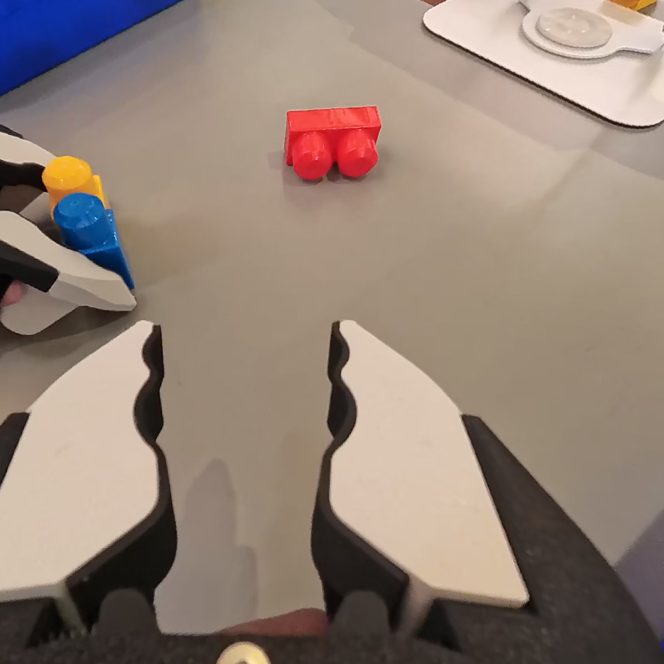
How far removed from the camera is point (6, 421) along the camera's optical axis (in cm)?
7.7

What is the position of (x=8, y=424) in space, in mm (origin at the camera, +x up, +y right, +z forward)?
(-18, -63, 76)

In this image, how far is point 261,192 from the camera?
32.8cm

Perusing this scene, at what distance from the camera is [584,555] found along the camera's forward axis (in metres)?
0.07

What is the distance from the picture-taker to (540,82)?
434mm

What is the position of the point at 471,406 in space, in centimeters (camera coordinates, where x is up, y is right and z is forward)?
(-4.2, 6.9, 26.1)

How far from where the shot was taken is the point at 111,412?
0.08m

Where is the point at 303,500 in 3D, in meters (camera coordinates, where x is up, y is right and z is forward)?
(-0.083, -0.017, 0.218)

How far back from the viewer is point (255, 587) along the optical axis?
0.19 meters

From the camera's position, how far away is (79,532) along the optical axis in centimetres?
6.0

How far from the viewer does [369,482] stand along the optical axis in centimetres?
7.7

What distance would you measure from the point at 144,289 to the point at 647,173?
369 mm

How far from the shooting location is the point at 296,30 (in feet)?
1.48

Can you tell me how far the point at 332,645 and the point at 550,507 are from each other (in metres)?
0.04
